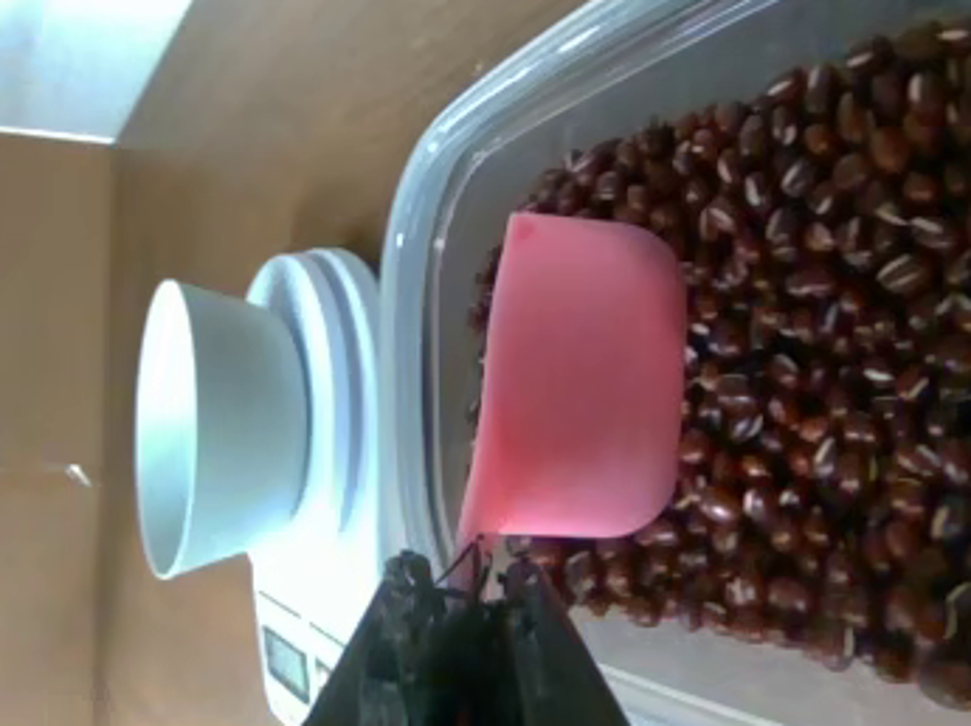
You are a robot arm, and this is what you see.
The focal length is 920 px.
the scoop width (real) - 0.9 in
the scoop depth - 4.1 in
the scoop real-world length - 1.5 in
